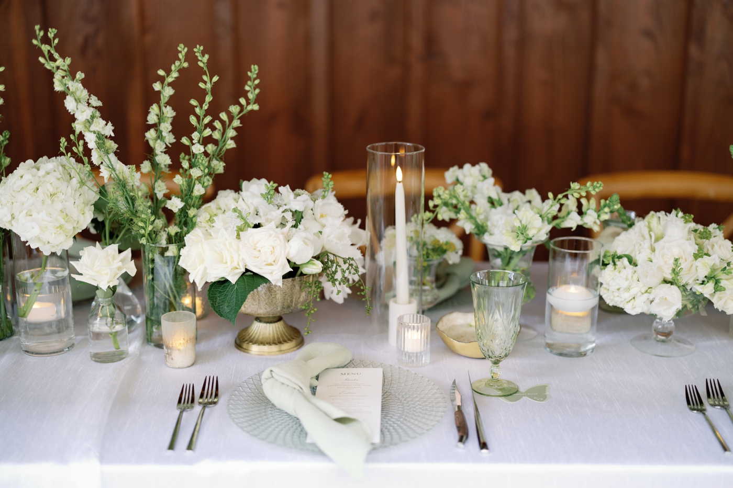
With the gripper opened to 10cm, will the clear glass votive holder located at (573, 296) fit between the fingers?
yes
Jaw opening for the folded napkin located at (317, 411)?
That'd be about 11cm.
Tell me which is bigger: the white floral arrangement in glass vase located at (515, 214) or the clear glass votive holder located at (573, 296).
The white floral arrangement in glass vase is bigger.
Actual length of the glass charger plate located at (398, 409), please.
I make the glass charger plate located at (398, 409) about 32cm.
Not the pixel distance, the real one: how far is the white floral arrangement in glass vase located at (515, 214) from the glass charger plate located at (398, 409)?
approx 45cm
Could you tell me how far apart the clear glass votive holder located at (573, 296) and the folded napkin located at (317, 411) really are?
Straight line: 51cm.
